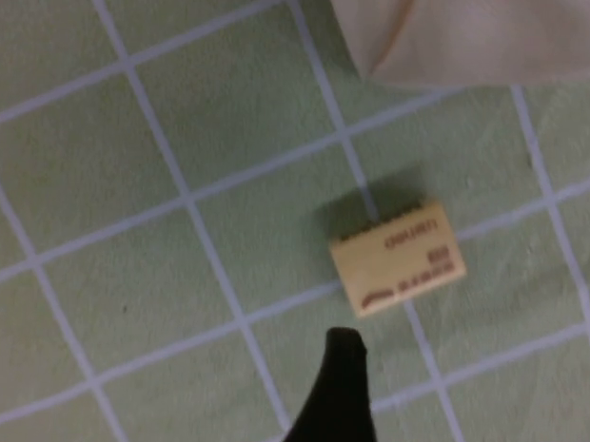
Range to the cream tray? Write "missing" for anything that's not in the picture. missing
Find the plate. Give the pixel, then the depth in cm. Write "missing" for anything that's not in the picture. missing
